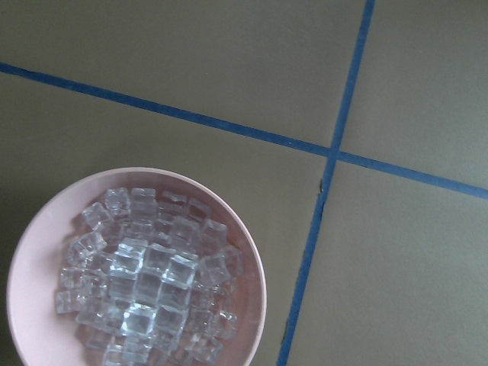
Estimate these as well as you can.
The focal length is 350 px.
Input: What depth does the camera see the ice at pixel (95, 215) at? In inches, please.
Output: I'd say 12.7 inches.
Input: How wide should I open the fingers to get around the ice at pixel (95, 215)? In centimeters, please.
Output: 2.2 centimeters
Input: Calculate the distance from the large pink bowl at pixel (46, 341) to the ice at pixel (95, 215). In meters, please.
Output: The distance is about 0.114 meters.
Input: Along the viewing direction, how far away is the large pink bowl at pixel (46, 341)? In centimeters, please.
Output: It's about 30.2 centimeters away.
